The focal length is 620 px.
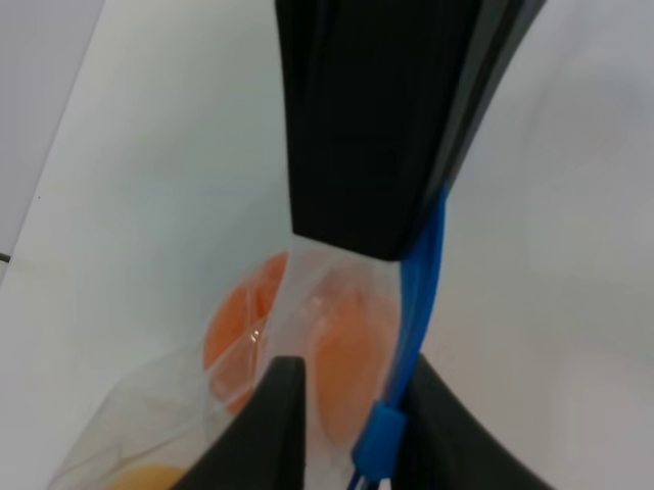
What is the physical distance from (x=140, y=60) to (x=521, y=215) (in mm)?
273

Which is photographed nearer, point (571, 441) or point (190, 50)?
point (571, 441)

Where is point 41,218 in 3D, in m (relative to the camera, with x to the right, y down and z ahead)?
(-0.176, -0.018, 0.379)

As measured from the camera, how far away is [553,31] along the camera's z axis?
9.81 inches

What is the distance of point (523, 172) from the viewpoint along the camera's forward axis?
0.23 metres

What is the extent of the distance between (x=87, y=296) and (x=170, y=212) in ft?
0.21

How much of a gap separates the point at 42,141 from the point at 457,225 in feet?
1.00

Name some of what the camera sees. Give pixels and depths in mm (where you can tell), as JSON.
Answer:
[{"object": "strip", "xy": [423, 286]}, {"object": "blue slider", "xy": [378, 436], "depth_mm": 107}]

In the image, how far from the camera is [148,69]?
0.38 m

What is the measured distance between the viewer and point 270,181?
0.29m

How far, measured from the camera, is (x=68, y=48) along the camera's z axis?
0.43 meters

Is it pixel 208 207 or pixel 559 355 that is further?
pixel 208 207

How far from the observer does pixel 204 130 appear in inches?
13.17

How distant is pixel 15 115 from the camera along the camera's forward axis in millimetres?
409

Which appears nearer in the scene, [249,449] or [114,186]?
[249,449]

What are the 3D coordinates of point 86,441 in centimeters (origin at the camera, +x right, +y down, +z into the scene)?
(-11.4, 8.9, 29.0)

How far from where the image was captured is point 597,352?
19.7cm

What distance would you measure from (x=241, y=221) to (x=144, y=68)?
0.15 meters
